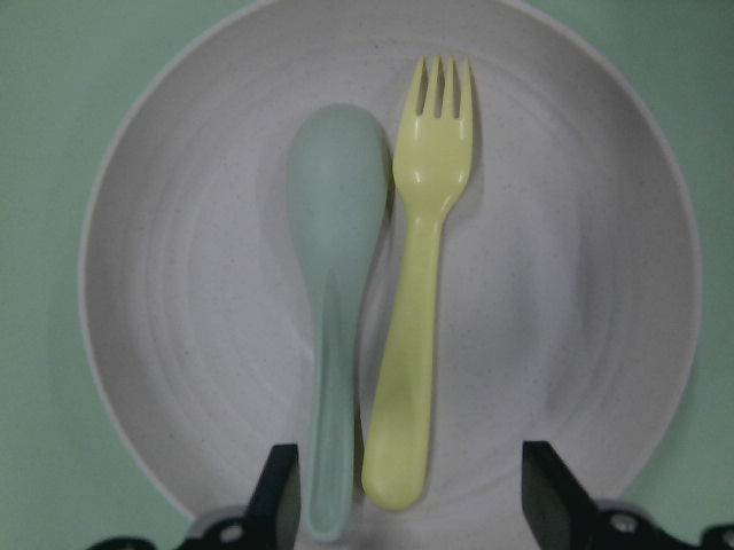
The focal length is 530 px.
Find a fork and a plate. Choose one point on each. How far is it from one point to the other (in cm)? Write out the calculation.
Fork: at (431, 163), depth ~ 18.1 cm
Plate: at (569, 292), depth ~ 19.0 cm
Offset in the image plane ~ 6.7 cm
Depth offset = 19.0 - 18.1 = 0.9 cm
Distance = sqrt(offset in the image plane**2 + depth offset**2) = sqrt(6.7**2 + 0.9**2) = 6.8 cm
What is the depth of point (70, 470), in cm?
20.8
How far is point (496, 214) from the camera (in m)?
0.19
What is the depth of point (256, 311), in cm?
19.8
